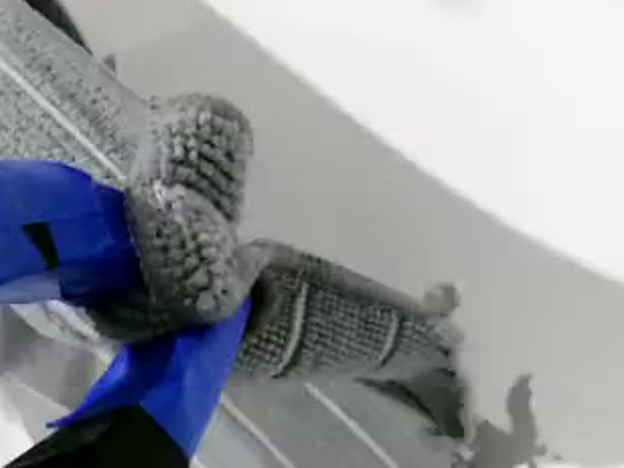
How far is the surface at [592, 351] from where the picture was taken? Use m.
0.204 m
Distance of the surface at [604, 383] from the lens? Use m.
0.203 m
Is the camera more than 0.3 m away from the surface at [418, 444]? Answer yes or no.
no
How far off is the surface at [381, 126] from the surface at [592, 351]? Use m.
0.080 m
Guess how far the surface at [469, 414] is from the lens. Use m.
0.227 m
What's the z-distance of the surface at [381, 126] from the camera? Use m.
0.243 m
